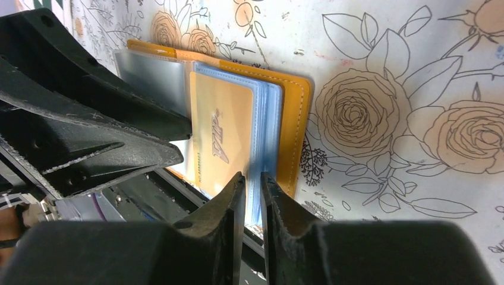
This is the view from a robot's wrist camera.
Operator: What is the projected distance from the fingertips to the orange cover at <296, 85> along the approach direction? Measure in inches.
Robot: About 0.7 in along the axis.
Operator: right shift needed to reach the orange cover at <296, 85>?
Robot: yes
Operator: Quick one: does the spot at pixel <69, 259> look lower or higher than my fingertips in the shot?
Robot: The spot at pixel <69, 259> is lower in the shot.
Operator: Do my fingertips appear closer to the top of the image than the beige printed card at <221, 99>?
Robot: No.
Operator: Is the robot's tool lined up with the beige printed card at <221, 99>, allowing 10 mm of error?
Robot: no
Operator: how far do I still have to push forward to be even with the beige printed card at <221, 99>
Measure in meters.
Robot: The beige printed card at <221, 99>: 0.031 m.
